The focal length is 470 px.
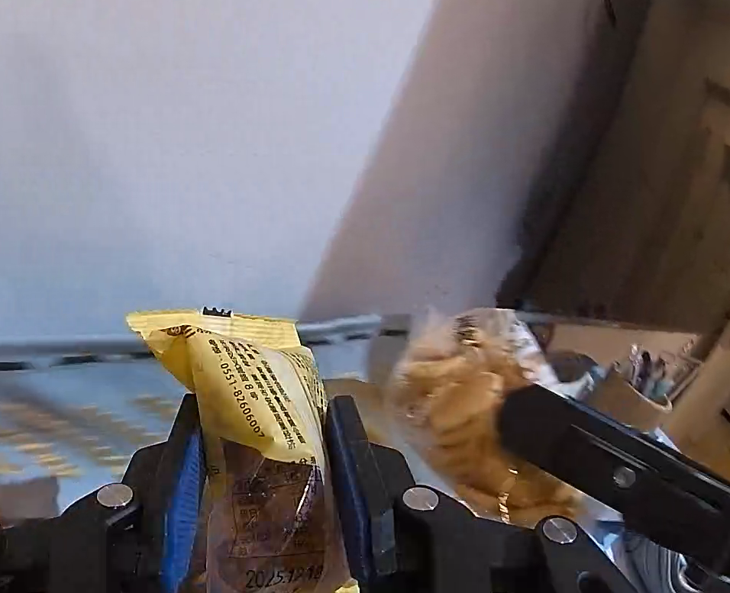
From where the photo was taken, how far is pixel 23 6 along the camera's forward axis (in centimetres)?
14.8

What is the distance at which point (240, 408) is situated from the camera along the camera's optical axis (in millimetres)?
99

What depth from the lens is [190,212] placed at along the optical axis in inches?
10.48

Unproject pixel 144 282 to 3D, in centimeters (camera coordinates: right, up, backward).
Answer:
(-14.1, 0.9, -27.7)

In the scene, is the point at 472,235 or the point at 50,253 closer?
the point at 50,253

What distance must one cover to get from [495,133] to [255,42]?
20.6 centimetres

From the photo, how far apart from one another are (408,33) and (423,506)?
0.276 meters

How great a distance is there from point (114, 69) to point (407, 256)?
261 mm

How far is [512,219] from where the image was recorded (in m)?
0.424

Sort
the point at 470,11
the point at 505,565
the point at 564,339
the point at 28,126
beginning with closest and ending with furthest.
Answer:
the point at 505,565, the point at 28,126, the point at 470,11, the point at 564,339

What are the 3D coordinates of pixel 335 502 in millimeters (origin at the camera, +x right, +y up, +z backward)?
(-5, -46, -98)

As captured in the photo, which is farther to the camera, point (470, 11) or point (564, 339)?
point (564, 339)

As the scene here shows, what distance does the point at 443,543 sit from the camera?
2.88 inches

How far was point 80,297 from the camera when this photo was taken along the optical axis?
0.847ft

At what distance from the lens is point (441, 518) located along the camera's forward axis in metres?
0.080

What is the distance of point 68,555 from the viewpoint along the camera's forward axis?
2.18 inches

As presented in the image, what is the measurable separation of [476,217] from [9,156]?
1.158ft
